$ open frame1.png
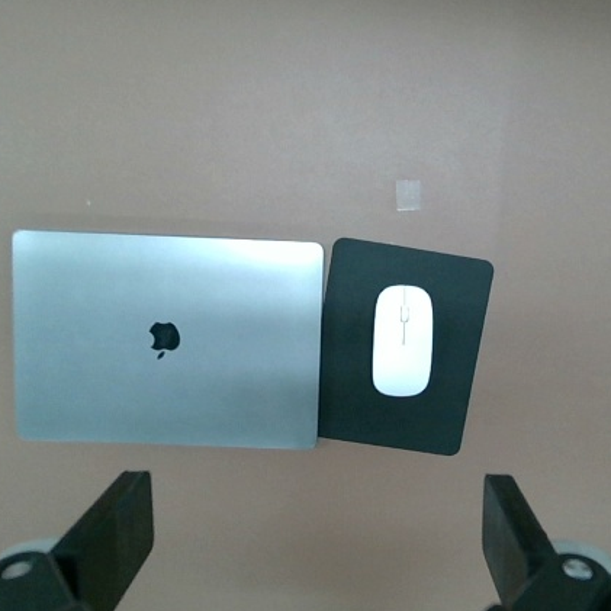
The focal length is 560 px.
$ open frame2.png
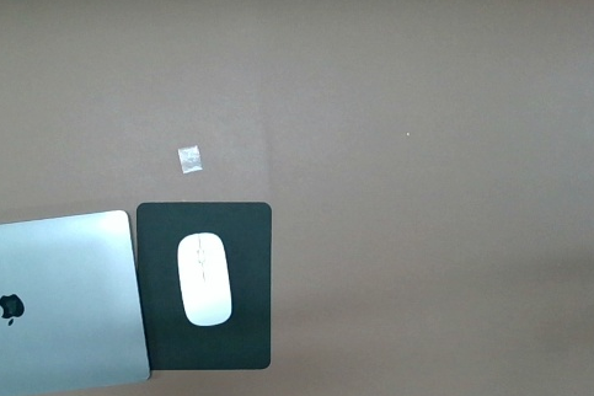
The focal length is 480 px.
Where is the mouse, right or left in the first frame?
right

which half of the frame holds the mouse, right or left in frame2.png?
left

